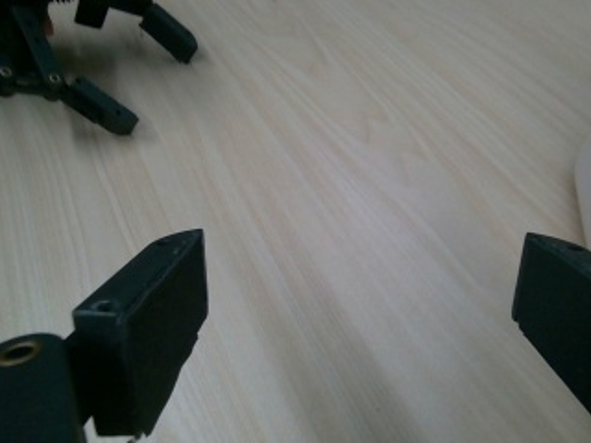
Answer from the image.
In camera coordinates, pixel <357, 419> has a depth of 0.17 m.
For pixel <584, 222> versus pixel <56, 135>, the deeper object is pixel <56, 135>.
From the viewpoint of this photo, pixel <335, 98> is 0.28 m away.
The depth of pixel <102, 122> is 0.26 m.
